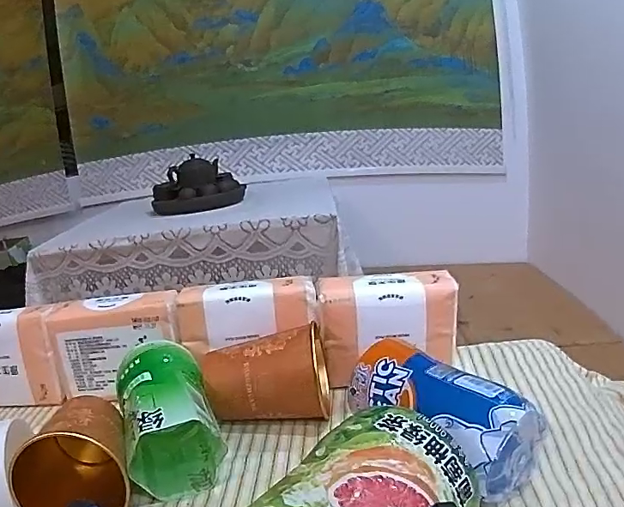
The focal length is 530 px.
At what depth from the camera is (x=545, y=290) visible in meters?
1.584

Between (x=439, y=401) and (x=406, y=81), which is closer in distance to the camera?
(x=439, y=401)

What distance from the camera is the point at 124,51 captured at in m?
1.662

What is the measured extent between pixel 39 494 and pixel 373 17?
172.8 cm

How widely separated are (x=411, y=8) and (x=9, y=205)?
5.213ft

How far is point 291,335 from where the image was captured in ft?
1.241

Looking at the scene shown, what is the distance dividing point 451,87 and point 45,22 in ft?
4.654

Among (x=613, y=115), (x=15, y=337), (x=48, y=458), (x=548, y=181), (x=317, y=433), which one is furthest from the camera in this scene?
(x=548, y=181)

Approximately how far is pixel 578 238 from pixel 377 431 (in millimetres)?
1462

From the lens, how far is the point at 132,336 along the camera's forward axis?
1.361 feet

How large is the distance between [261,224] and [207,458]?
0.819m

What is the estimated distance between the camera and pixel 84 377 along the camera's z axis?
1.376 feet

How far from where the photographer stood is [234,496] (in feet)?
0.995

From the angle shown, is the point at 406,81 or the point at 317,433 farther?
the point at 406,81

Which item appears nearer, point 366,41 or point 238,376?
point 238,376

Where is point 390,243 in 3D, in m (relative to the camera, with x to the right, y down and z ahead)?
(0.276, -0.041, 1.856)

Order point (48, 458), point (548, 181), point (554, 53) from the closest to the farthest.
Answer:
point (48, 458)
point (554, 53)
point (548, 181)

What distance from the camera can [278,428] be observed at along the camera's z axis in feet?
1.230

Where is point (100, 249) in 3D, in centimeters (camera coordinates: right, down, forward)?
(-46.3, -2.2, 111.1)

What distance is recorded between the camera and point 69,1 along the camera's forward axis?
1.596 metres

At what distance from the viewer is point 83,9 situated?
63.36 inches

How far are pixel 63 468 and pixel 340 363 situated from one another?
225 mm

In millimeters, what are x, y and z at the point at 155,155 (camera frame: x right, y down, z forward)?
(-526, -352, 1760)
